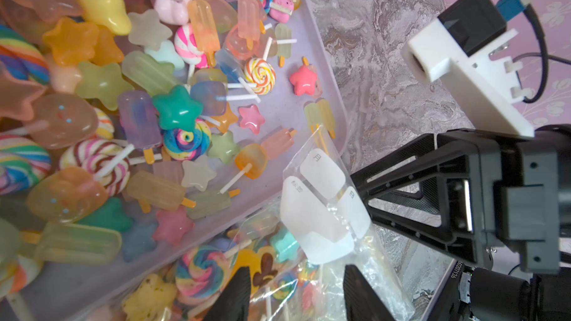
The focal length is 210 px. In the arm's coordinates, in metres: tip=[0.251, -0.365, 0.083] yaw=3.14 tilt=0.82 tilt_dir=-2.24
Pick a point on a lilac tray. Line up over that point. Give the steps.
Lilac tray: at (70, 289)
Spot straight below the gripper: (247, 244)
Offset right in the picture ~ -0.088 m
Offset up in the picture ~ -0.007 m
Picture right, in the arm's axes = (cos(yaw), sin(yaw)) = (cos(3.14), sin(3.14)) = (-1.000, 0.002)
Picture up, in the arm's axes = (-sin(yaw), cos(yaw)) = (-0.002, -1.000)
Move = offset right * picture right + offset up * picture up = -0.088 * (-1.000, 0.002) + (-0.007) * (-0.002, -1.000) = (0.088, 0.007) m
Goal = tip + move = (0.251, -0.365) + (0.088, 0.007) = (0.339, -0.358) m
Length of the move = sqrt(0.088**2 + 0.007**2) = 0.088 m
Already lined up (within 0.02 m)? 0.088 >= 0.02, so no
